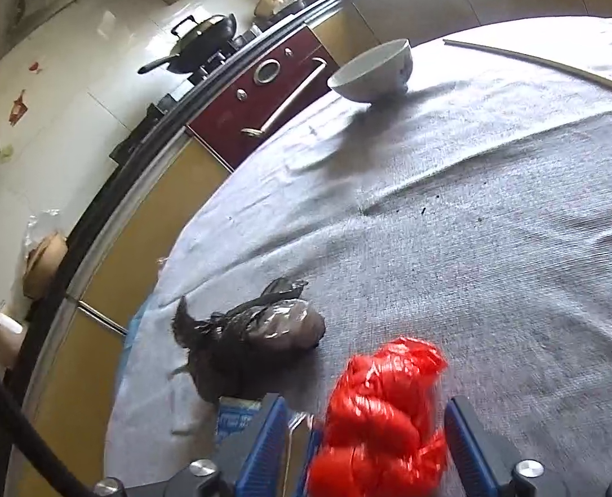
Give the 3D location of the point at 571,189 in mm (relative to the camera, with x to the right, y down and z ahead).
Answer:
(155, -44, 162)

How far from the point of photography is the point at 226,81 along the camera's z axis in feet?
2.600

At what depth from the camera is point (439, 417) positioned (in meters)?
0.136

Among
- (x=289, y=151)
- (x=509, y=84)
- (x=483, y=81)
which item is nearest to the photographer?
(x=509, y=84)

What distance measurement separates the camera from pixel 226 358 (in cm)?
20.6

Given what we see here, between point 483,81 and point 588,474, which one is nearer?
point 588,474

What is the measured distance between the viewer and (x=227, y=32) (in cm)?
103.0

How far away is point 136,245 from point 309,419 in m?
0.602

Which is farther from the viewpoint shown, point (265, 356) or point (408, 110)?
point (408, 110)

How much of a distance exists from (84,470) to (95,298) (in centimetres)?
33.7

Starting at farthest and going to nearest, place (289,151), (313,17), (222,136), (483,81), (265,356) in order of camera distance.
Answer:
(313,17), (222,136), (289,151), (483,81), (265,356)

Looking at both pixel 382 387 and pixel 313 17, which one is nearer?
pixel 382 387

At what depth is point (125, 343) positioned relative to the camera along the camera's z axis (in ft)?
1.580

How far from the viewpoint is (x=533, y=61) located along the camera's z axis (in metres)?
0.275

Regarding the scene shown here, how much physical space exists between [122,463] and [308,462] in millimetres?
325

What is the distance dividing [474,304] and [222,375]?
16.1cm

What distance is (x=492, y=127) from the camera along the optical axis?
24.4cm

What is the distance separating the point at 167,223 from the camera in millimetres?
676

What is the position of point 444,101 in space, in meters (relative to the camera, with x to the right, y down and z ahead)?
(0.136, -0.159, 0.319)

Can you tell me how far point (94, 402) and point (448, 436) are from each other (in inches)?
26.10

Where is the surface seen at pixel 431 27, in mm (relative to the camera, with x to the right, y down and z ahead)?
(437, -900, 1107)

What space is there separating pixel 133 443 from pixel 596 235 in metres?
0.455

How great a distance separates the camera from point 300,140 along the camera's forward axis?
511 mm
